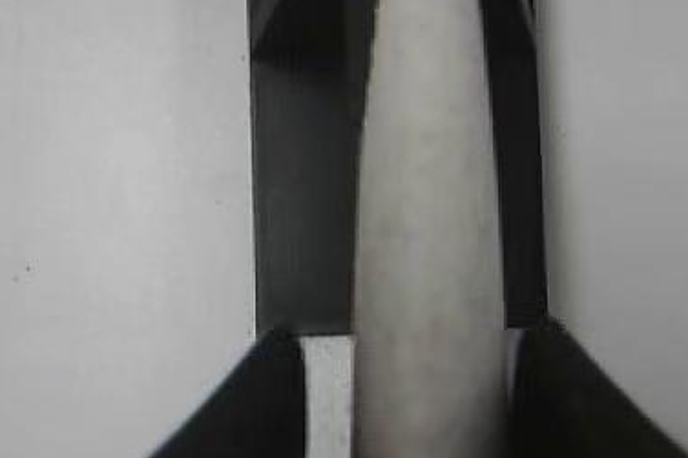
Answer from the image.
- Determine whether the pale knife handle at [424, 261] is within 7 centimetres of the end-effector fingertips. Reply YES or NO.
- YES
